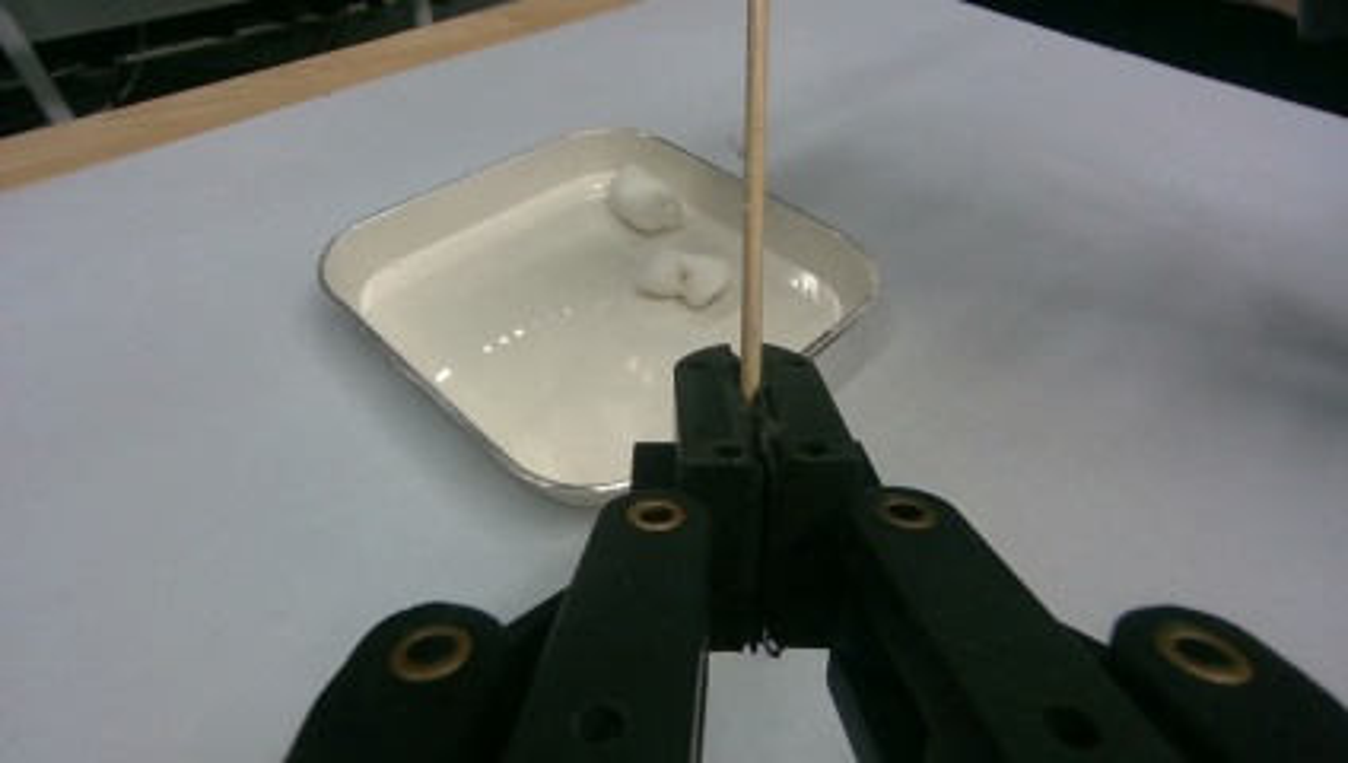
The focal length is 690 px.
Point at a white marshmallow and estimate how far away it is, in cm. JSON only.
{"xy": [643, 198], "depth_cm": 27.2}
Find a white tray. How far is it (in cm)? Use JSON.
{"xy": [484, 278], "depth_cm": 25.4}
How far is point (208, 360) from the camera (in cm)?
22.2
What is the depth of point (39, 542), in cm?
17.7
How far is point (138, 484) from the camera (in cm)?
19.0
